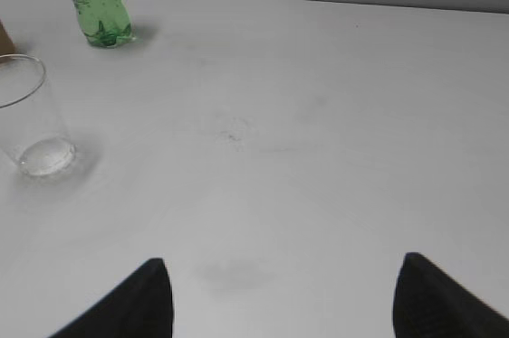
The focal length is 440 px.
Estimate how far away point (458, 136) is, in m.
0.46
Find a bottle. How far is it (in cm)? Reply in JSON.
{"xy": [103, 18], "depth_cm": 54.6}
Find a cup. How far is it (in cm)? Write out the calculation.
Pixel: (33, 136)
Edge pixels: (2, 55), (46, 174)
Span in the image = sqrt((46 - 2)**2 + (174 - 55)**2) = 127 px
Actual span ~ 11.4 cm
Depth = focal length * actual span / span in the image = 440 * 11.4 / 127 = 39.5 cm
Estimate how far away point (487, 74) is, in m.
0.52
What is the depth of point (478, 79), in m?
0.52
